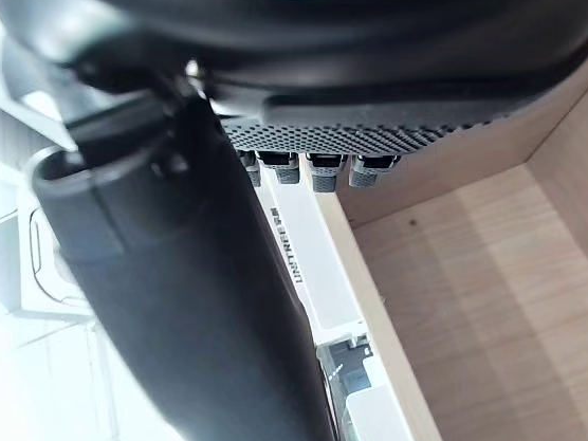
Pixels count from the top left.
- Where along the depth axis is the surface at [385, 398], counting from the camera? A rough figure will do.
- 8 inches
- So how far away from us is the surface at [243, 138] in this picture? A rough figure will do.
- 3 inches
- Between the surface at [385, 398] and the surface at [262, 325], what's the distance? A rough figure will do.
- 7 inches
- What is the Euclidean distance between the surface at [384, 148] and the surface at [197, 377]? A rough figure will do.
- 3 inches
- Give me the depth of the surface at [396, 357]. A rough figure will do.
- 8 inches
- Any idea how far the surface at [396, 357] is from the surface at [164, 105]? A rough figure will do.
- 8 inches
